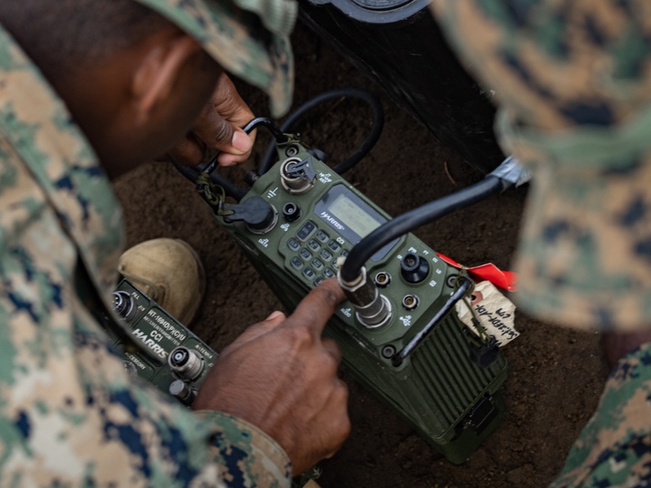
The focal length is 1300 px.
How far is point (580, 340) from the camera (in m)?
1.183
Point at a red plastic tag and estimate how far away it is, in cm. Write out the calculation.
Position in the image: (486, 273)
Opposite edges: (437, 253), (515, 283)
Size in pixels = √((515 − 437)² + (283 − 253)²) = 84 px
Physical size ≈ 6.6 cm
Depth = focal length × physical size ÷ size in pixels = 1300 × 6.6 ÷ 84 = 102.1 cm
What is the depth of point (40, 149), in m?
0.747
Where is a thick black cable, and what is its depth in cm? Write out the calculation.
Position in the image: (415, 222)
Opposite edges: (340, 272), (502, 179)
Size in pixels = √((502 − 340)² + (272 − 179)²) = 187 px
Physical size ≈ 12.5 cm
Depth = focal length × physical size ÷ size in pixels = 1300 × 12.5 ÷ 187 = 86.9 cm
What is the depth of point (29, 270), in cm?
74.2
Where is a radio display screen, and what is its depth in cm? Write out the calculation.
Position in the image: (351, 217)
Opposite edges: (323, 197), (392, 248)
Size in pixels = √((392 − 323)² + (248 − 197)²) = 86 px
Physical size ≈ 6.7 cm
Depth = focal length × physical size ÷ size in pixels = 1300 × 6.7 ÷ 86 = 101.3 cm
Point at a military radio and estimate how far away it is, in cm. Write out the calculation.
Position in the image: (379, 302)
Opposite edges: (246, 127), (492, 429)
Size in pixels = √((492 − 246)² + (429 − 127)²) = 390 px
Physical size ≈ 30.1 cm
Depth = focal length × physical size ÷ size in pixels = 1300 × 30.1 ÷ 390 = 100.3 cm
